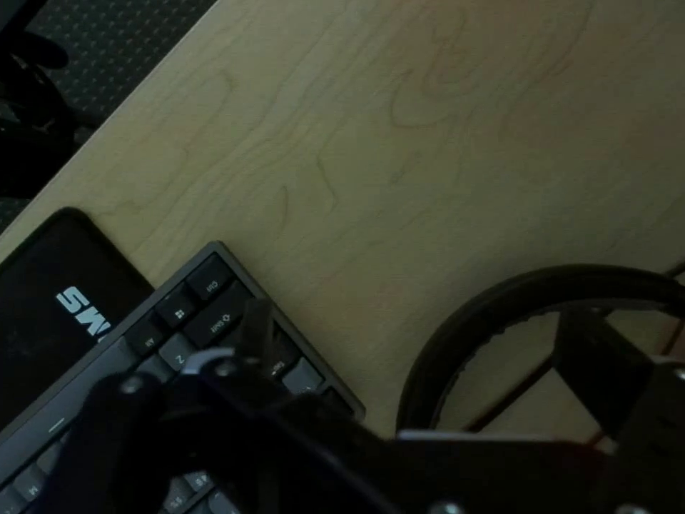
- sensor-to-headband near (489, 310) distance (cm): 27.6
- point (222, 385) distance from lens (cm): 10.8
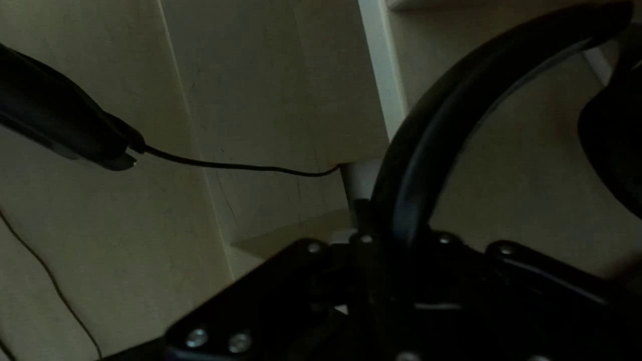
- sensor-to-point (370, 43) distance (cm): 17.8
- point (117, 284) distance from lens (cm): 55.0
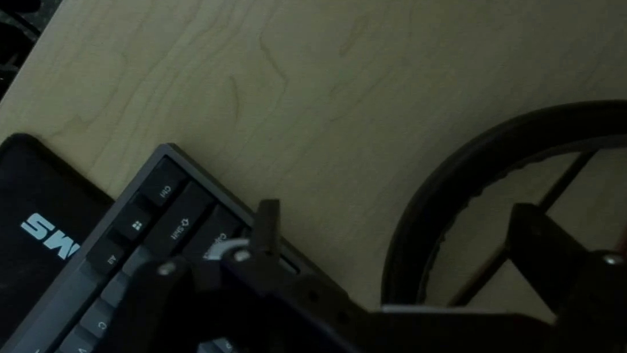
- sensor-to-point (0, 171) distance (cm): 25.3
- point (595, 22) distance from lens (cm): 22.7
